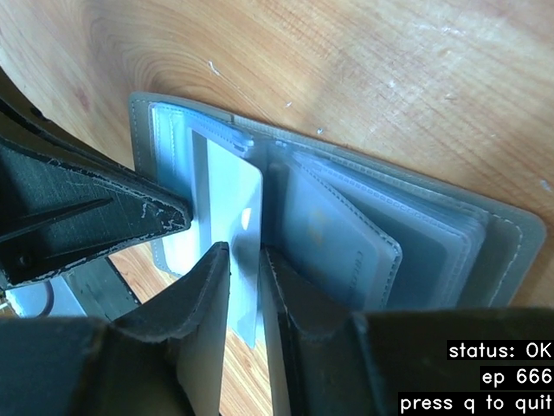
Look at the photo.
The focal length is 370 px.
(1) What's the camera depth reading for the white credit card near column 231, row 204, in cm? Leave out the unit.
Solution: 14.6
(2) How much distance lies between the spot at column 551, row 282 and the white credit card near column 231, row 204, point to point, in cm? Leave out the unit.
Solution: 10.1
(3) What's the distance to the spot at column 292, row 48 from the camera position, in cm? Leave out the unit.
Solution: 11.8
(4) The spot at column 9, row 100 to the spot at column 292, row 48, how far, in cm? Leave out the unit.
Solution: 12.0
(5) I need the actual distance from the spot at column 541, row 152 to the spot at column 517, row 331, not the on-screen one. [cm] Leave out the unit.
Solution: 6.9
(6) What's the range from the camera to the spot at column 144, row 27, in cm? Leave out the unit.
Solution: 16.0
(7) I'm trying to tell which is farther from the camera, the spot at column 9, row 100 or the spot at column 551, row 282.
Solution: spot at column 9, row 100
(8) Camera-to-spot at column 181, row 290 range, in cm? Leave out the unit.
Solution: 9.1
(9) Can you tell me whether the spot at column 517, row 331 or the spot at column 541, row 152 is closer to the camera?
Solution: spot at column 517, row 331
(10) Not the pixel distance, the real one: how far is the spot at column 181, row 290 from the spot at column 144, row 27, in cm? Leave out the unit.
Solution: 12.8
